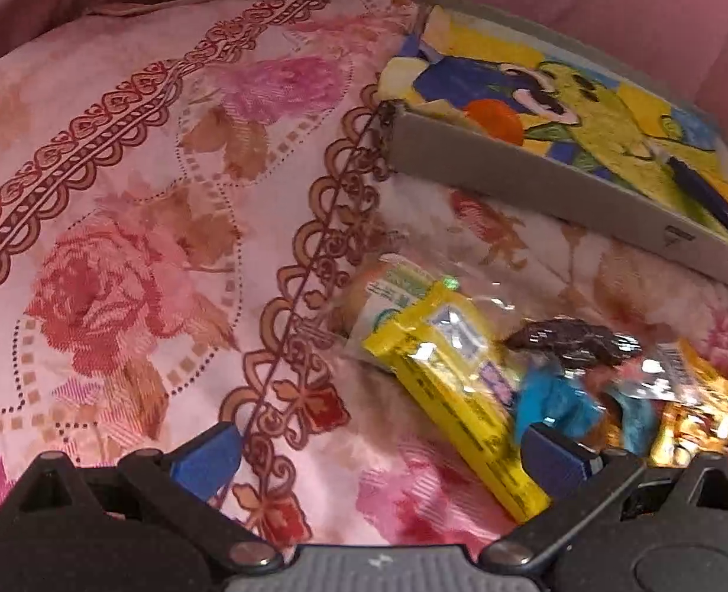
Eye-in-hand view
<question>The point at (327, 243) closer than 50 cm to the lens? True or false?</question>
<answer>True.</answer>
<question>which of the point at (157, 238) and the point at (363, 64) does the camera see from farther away</question>
<answer>point at (363, 64)</answer>
<question>How far is the point at (423, 22) from where the picture was taken (centimetres)? Round it.</question>
<answer>29</answer>
<question>If I drew a straight line from the point at (423, 22) to the point at (320, 292), how long would it be (centimetres)? Round it.</question>
<answer>24</answer>
<question>Between the point at (252, 526) and the point at (650, 366), which is at greater depth?</question>
<answer>point at (650, 366)</answer>
<question>need distance the point at (650, 366) to the point at (252, 526)
Report lengths in centimetres. Round it.</question>
<answer>22</answer>
